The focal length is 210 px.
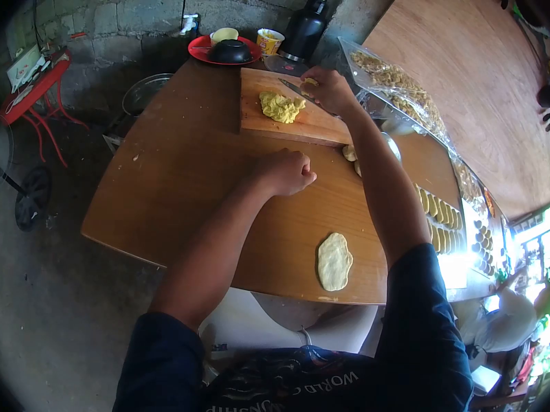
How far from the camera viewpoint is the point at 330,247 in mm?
409

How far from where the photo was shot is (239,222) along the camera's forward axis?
295mm

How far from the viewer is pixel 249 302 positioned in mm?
544

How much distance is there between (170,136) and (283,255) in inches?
13.10

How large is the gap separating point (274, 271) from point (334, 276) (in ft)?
0.391

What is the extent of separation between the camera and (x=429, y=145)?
2.547ft

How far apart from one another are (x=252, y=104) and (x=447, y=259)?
0.794 m

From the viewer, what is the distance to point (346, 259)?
1.348 ft

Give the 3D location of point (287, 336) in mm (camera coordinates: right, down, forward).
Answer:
(34, 366, 513)

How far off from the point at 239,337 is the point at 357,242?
373 millimetres

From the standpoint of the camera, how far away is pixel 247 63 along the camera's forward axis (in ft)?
1.754

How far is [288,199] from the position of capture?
1.420ft

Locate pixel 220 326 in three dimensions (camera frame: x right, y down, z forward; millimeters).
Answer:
(-138, 304, 458)

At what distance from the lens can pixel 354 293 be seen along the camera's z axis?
0.393 m

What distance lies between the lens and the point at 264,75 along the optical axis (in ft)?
1.747

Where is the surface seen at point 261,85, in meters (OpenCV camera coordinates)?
(-0.036, -0.328, 0.510)

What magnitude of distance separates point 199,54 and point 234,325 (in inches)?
31.10
